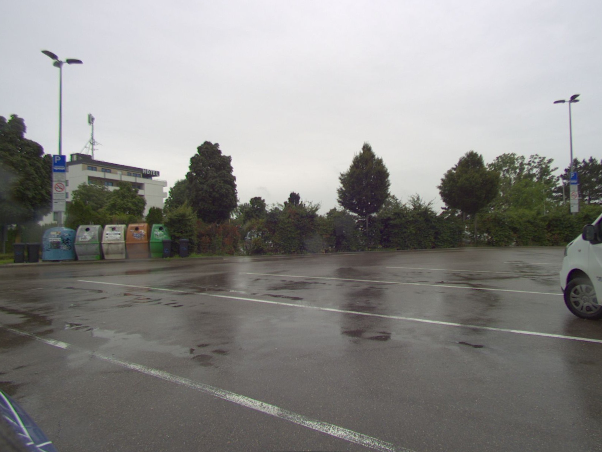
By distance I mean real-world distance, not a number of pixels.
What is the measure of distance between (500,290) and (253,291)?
14.9m

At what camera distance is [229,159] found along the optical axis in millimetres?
25001

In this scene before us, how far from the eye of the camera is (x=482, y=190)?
23644 millimetres

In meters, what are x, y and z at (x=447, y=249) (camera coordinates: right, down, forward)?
(9.23, 1.45, 23.44)

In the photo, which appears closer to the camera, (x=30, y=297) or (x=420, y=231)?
(x=30, y=297)

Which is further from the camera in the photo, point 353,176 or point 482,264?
point 353,176

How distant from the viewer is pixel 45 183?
21857mm

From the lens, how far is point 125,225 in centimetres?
2143

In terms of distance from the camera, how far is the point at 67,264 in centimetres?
1739

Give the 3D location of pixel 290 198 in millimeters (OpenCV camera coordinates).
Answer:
(-1746, -4457, 62538)

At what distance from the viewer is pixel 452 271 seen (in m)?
12.1

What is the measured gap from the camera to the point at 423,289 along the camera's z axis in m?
8.62

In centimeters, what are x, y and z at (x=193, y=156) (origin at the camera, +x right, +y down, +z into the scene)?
(-700, -443, 2466)

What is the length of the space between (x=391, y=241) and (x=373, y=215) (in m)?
2.09

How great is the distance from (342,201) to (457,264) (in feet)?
32.3

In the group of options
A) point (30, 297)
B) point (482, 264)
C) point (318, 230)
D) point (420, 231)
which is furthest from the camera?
point (420, 231)

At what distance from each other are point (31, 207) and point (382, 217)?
65.8 ft

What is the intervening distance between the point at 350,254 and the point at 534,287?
45.2ft

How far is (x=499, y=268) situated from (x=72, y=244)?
18919 millimetres

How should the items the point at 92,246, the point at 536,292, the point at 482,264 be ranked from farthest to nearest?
the point at 92,246 → the point at 482,264 → the point at 536,292

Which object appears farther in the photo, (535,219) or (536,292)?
(535,219)

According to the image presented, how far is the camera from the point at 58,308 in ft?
24.5

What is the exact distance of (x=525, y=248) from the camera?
24.7m
